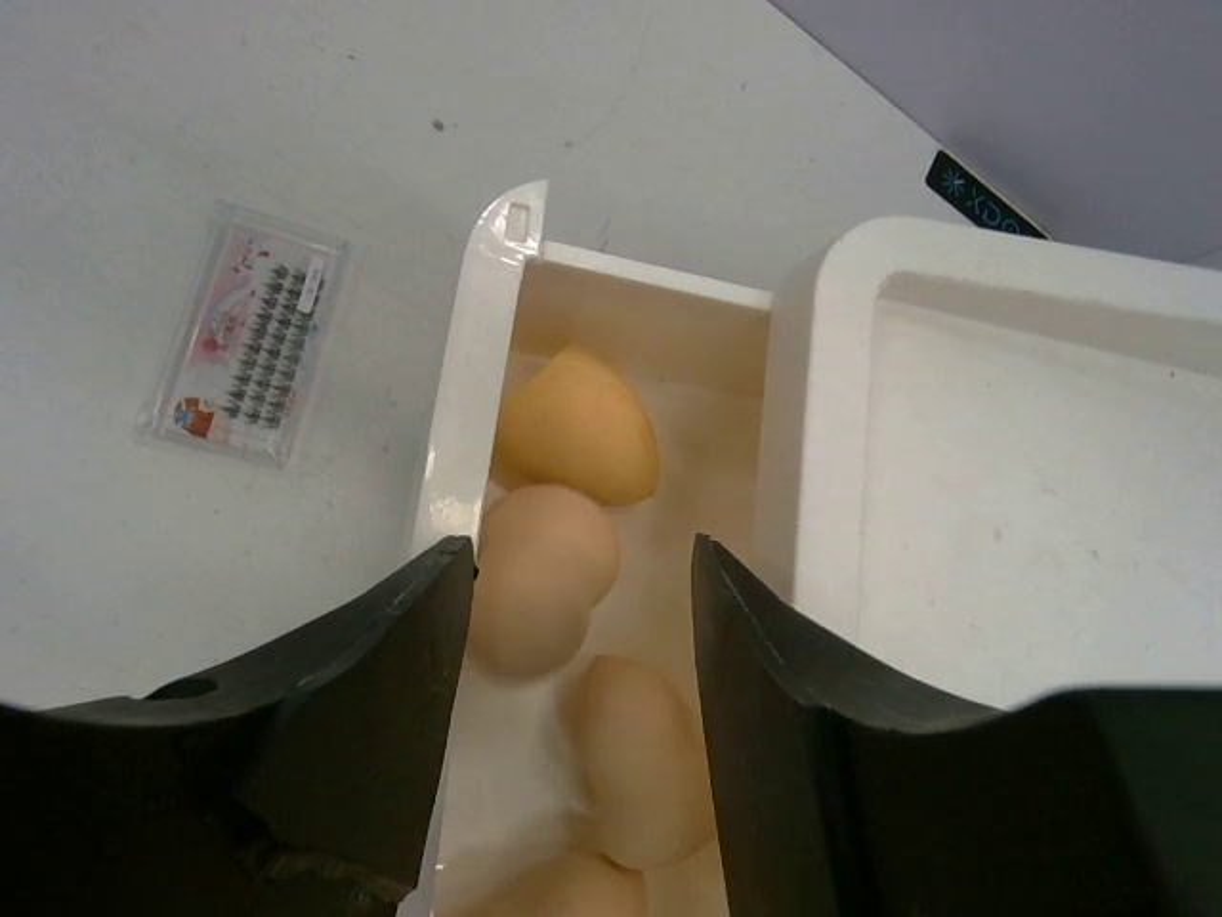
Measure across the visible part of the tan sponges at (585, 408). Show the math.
Physical size ≈ 3.6 cm
Edge pixels: (571, 488), (595, 358)
Apparent size = √((595 - 571)² + (488 - 358)²) = 132 px
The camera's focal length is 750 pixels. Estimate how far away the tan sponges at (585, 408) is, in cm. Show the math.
Depth = focal length · physical size / apparent size = 750 · 3.6 / 132 = 20.5 cm
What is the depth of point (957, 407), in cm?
18.6
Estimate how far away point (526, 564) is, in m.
0.192
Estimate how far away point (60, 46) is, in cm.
35.2
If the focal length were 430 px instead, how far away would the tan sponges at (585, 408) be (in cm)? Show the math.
Depth = focal length · physical size / apparent size = 430 · 3.6 / 132 = 11.7 cm
